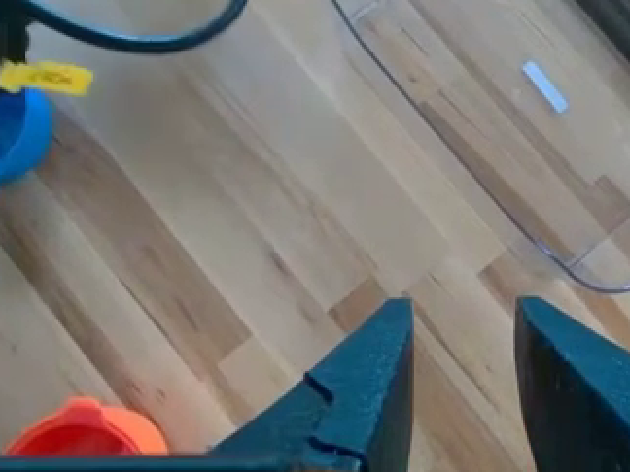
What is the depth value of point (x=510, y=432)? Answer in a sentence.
From the viewpoint of this photo, point (x=510, y=432) is 396 mm away.
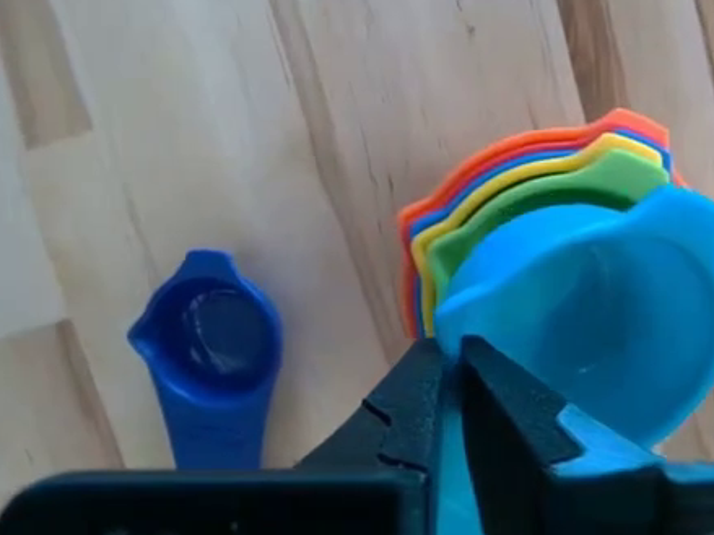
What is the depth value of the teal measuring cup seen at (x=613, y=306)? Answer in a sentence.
From the viewpoint of this photo, the teal measuring cup seen at (x=613, y=306) is 119 mm away.
